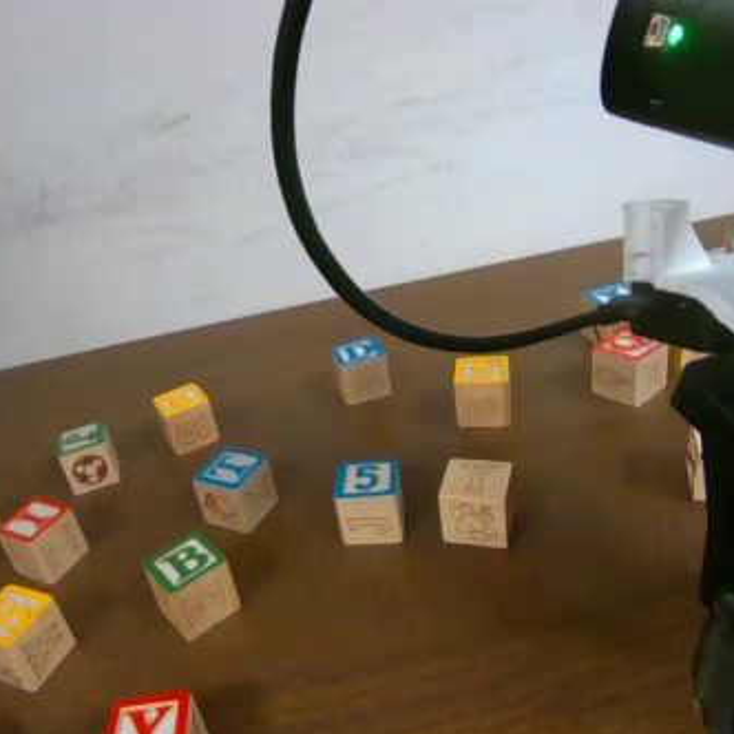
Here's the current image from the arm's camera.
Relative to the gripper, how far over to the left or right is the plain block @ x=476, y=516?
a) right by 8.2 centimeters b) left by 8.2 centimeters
a) right by 8.2 centimeters

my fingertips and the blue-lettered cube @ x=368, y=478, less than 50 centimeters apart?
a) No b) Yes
b) Yes

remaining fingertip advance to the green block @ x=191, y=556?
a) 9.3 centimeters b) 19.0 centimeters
b) 19.0 centimeters

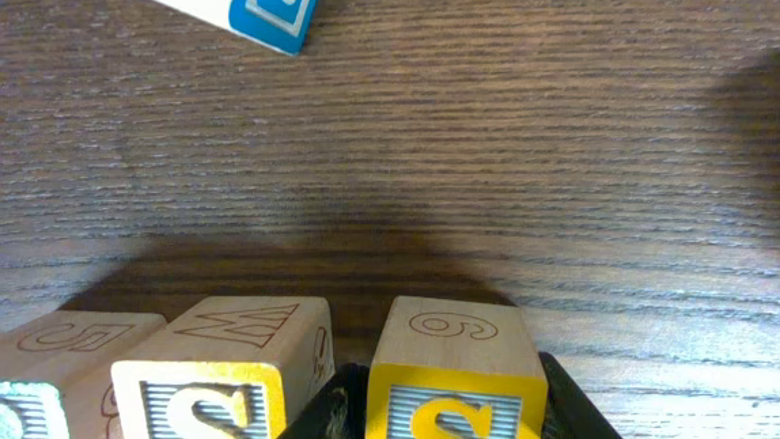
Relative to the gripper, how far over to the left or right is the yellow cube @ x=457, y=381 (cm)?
Right by 0.5 centimeters.

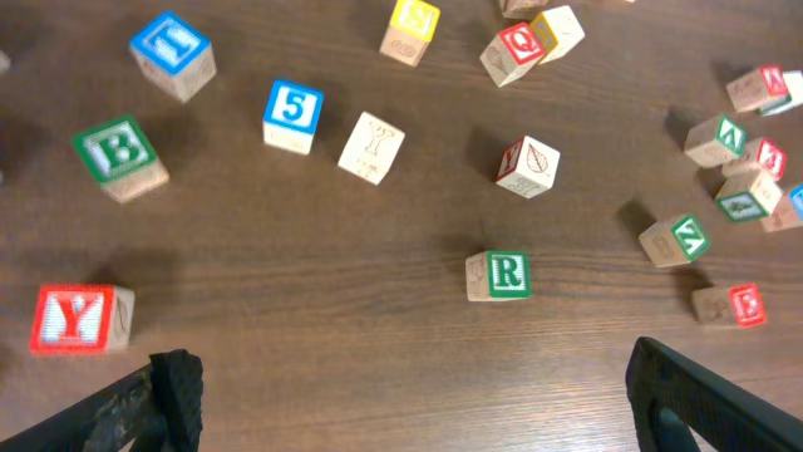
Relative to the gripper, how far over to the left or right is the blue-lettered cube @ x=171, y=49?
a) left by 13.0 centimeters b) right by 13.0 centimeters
a) left by 13.0 centimeters

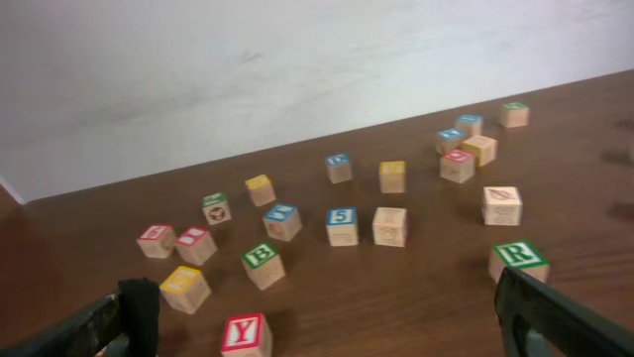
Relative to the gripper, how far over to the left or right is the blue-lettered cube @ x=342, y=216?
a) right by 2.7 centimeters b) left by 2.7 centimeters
a) right by 2.7 centimeters

